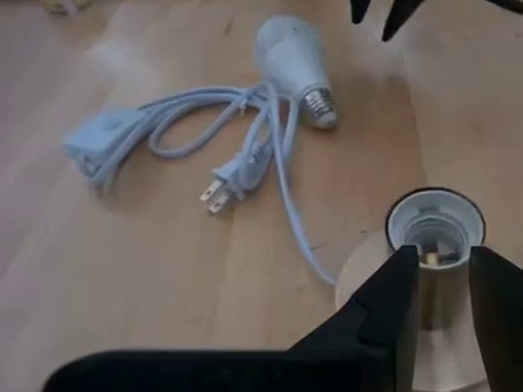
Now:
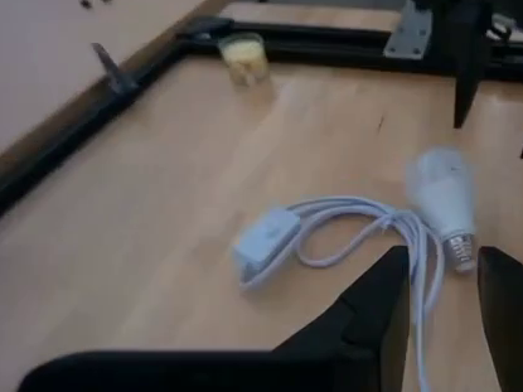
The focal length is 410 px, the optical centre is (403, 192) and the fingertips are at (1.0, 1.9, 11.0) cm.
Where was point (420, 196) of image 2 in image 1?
[266, 62]
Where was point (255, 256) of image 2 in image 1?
[93, 148]
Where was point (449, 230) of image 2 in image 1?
[302, 87]
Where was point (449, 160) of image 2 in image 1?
[289, 23]
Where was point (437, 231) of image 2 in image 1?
[291, 91]
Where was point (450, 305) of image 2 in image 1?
[315, 158]
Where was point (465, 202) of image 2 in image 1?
[314, 60]
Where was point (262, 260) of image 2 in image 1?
[103, 151]
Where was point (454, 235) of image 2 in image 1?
[308, 90]
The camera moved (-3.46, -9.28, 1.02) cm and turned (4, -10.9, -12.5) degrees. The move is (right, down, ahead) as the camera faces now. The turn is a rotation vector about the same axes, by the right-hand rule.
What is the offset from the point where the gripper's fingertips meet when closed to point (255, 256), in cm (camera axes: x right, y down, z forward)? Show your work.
Match in image 1: (93, 148)
Lens distortion: small
With the camera's turn undone = (93, 148) rotated by (-4, 10.9, 12.5) degrees = (214, 129)
Parallax in y = 129 - 256 = -127 px
Pixels from centre = 129 - 192 = -63 px
Depth = (focal length · move down - pixels from centre · move ahead) / parallax = (410 · (-9.28) - (-63) · 1.02) / (-127) = (-3804.8 - (-64.26)) / (-127) = -3740.54 / (-127) = 29.5 cm
Right of the camera = (x - centre x) · depth / focal length = (255 - 403) · 29.5 / 410 = -10.6 cm
Down from the camera = (y - centre y) · depth / focal length = (256 - 192) · 29.5 / 410 = 4.6 cm
Offset = (right, down, depth) - fingertips = (-10.6, 4.6, 29.5) - (1.0, 1.9, 11.0) = (-11.6, 2.7, 18.5) cm
Between the fingers? no
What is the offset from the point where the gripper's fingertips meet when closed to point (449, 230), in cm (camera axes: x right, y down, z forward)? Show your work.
Match in image 1: (302, 87)
Lens distortion: small
With the camera's turn undone = (302, 87) rotated by (-4, 10.9, 12.5) degrees = (403, 109)
Parallax in y = 109 - 230 = -121 px
Pixels from centre = 109 - 192 = -83 px
Depth = (focal length · move down - pixels from centre · move ahead) / parallax = (410 · (-9.28) - (-83) · 1.02) / (-121) = (-3804.8 - (-84.66)) / (-121) = -3720.14 / (-121) = 30.7 cm
Right of the camera = (x - centre x) · depth / focal length = (449 - 403) · 30.7 / 410 = 3.4 cm
Down from the camera = (y - centre y) · depth / focal length = (230 - 192) · 30.7 / 410 = 2.8 cm
Offset = (right, down, depth) - fingertips = (3.4, 2.8, 30.7) - (1.0, 1.9, 11.0) = (2.4, 0.9, 19.7) cm
Between the fingers? no
